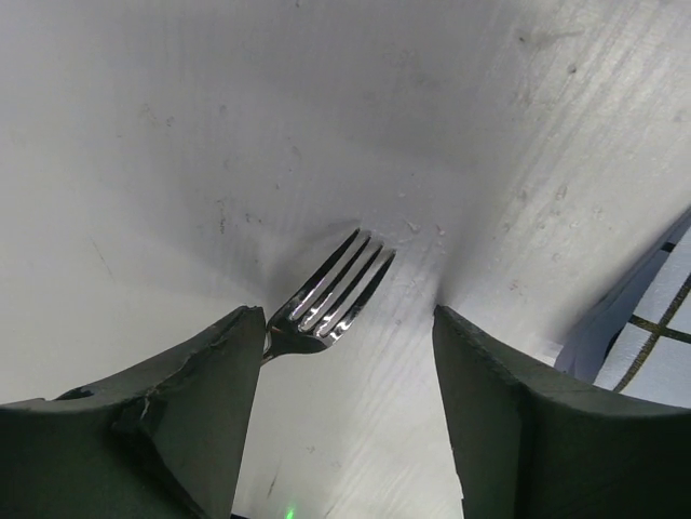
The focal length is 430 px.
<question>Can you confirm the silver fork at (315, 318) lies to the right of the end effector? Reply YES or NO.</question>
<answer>NO</answer>
